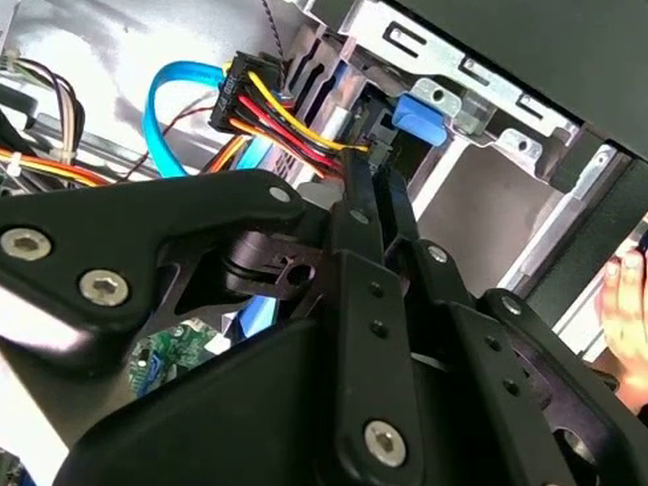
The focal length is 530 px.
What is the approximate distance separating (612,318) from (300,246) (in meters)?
0.390

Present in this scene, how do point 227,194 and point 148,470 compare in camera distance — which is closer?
point 148,470

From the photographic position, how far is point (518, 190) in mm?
221

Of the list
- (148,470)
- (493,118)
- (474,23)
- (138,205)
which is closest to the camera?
(148,470)

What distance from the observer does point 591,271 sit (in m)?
0.180

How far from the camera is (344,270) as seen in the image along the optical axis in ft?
0.313

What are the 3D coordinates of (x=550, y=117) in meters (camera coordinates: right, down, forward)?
(0.068, -0.038, 0.156)

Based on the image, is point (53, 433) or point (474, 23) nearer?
point (53, 433)

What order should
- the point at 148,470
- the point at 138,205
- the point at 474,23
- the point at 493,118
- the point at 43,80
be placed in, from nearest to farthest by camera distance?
the point at 148,470, the point at 138,205, the point at 474,23, the point at 493,118, the point at 43,80

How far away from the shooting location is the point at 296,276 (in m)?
0.117

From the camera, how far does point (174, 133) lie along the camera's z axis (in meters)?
0.305

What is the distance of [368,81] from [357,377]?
0.118 meters

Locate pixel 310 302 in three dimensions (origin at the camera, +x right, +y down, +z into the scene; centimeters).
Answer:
(-0.3, 1.1, 10.4)

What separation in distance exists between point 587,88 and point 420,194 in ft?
0.196

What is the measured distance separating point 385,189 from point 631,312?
340mm

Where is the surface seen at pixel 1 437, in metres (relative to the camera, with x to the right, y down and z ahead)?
(-0.044, 0.027, 0.073)

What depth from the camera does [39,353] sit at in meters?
0.068

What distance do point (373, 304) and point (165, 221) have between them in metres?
0.038

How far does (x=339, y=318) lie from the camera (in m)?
0.083

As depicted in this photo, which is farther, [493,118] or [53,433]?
[493,118]

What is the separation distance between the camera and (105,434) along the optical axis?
5.9 cm

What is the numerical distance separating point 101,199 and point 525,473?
0.243 ft

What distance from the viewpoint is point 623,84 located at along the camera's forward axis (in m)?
0.149
